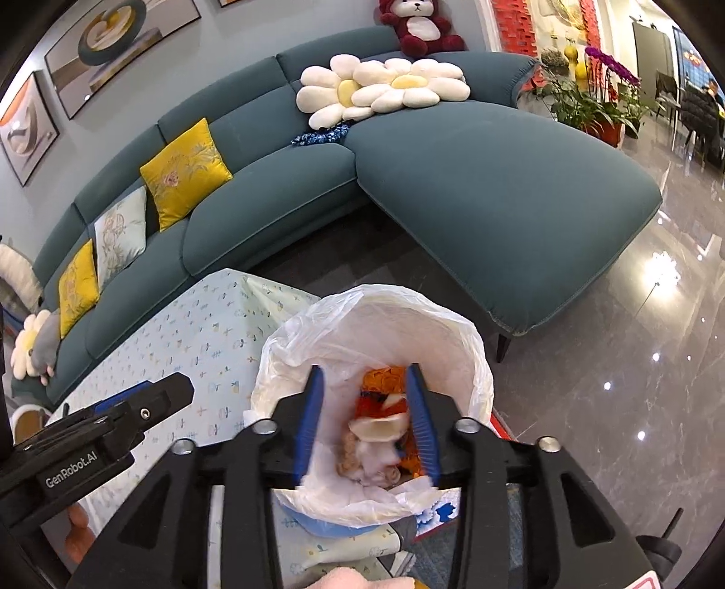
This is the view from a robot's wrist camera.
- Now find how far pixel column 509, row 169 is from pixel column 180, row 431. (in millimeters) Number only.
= 788
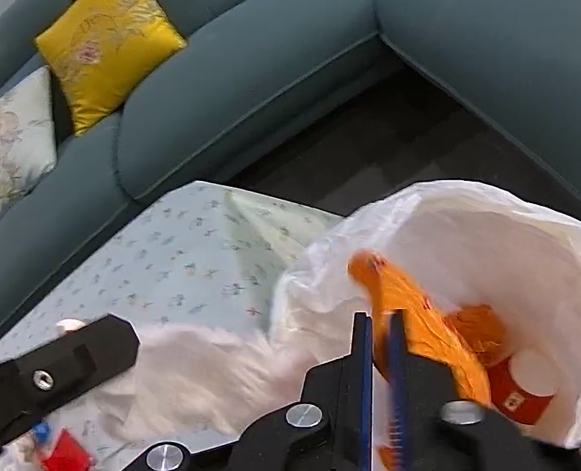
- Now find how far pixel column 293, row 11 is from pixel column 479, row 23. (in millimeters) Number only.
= 507
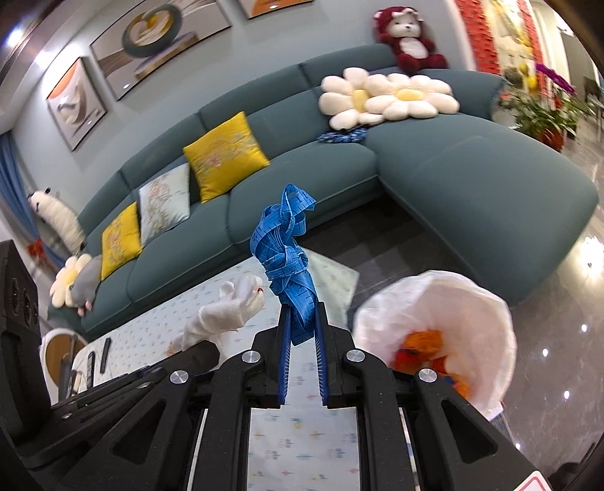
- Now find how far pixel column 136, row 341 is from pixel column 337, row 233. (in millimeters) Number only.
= 1036
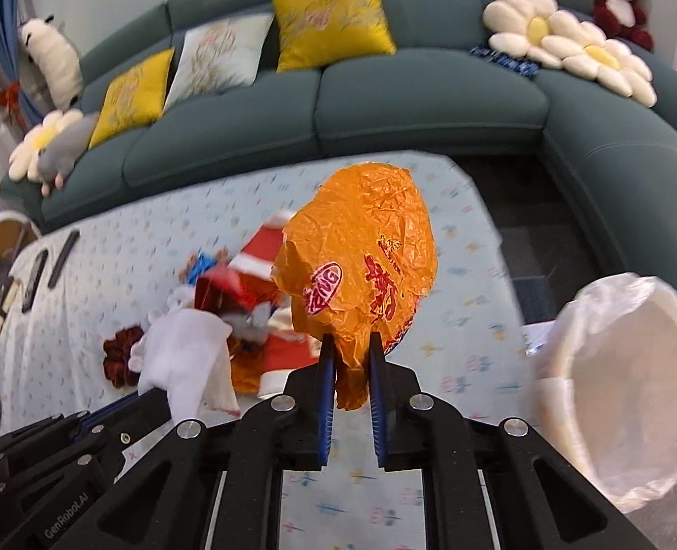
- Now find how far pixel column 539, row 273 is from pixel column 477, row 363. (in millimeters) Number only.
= 694
